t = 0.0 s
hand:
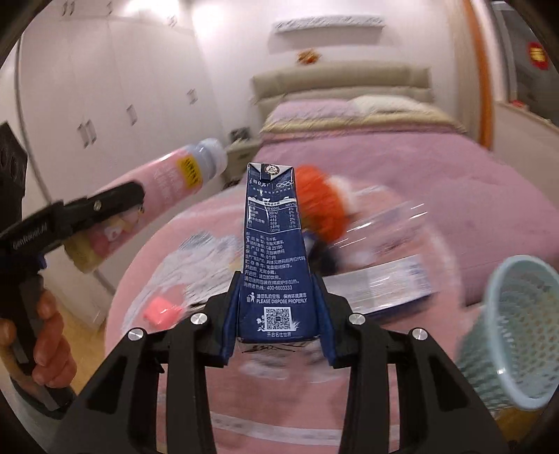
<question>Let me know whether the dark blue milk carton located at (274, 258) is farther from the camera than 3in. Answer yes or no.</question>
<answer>yes</answer>
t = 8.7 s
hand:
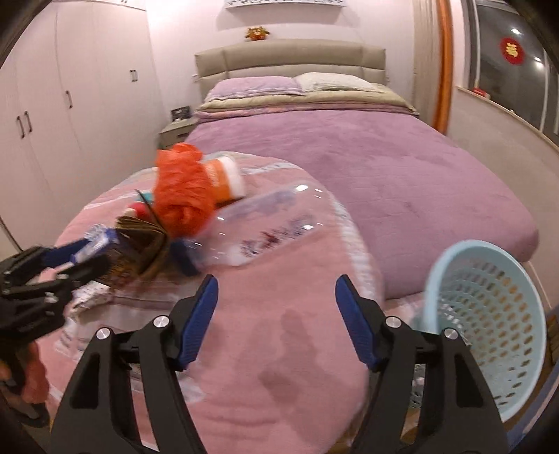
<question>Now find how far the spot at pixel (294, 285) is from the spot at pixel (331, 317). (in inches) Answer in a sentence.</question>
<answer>I get 1.8in.</answer>
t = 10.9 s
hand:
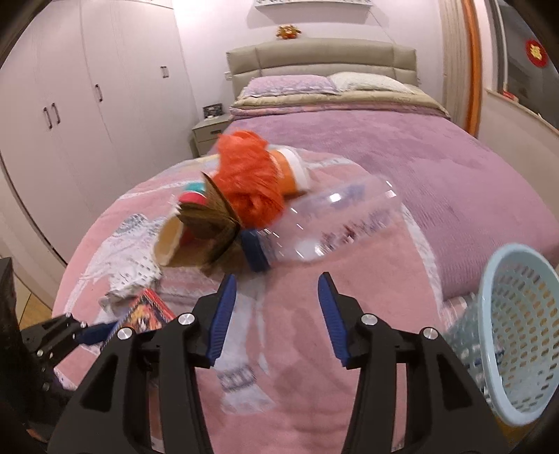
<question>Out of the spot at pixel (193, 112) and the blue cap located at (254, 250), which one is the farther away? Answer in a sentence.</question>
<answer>That's the spot at pixel (193, 112).</answer>
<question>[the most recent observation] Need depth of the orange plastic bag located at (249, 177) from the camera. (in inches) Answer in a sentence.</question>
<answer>The depth is 7.8in.</answer>
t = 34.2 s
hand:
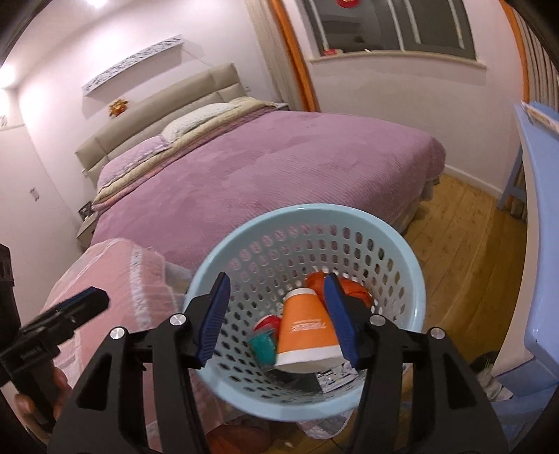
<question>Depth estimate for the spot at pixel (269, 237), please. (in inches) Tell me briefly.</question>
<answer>12.8in.</answer>
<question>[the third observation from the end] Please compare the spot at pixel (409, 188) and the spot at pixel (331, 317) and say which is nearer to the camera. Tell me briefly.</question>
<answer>Closer: the spot at pixel (331, 317)</answer>
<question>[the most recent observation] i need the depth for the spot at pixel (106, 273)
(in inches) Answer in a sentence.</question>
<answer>It's about 11.8in away.</answer>
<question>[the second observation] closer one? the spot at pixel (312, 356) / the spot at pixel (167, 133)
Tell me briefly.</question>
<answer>The spot at pixel (312, 356), I think.</answer>
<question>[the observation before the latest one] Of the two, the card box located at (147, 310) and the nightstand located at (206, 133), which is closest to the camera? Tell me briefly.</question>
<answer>Going with the card box.</answer>
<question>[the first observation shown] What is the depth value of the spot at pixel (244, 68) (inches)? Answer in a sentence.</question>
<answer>I'd estimate 73.5in.</answer>
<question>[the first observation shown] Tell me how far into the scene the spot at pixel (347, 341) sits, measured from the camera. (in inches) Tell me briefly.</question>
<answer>About 2.6in from the camera.</answer>
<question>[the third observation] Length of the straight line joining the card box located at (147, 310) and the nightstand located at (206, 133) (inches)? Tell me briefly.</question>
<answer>approx 83.6in</answer>
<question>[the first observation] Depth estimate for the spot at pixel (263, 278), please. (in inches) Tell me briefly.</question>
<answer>About 4.1in.</answer>
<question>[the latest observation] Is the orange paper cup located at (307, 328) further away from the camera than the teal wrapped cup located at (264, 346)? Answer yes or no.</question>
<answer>no</answer>
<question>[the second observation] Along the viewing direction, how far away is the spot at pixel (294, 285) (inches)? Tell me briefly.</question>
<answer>Close to 7.7in.</answer>
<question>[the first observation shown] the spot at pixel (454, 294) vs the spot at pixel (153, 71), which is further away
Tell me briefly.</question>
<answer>The spot at pixel (153, 71), by depth.</answer>
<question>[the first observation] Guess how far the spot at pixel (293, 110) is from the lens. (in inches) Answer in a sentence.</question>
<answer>That's 61.9in.</answer>
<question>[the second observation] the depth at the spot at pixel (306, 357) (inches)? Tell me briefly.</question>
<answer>Roughly 5.8in.</answer>
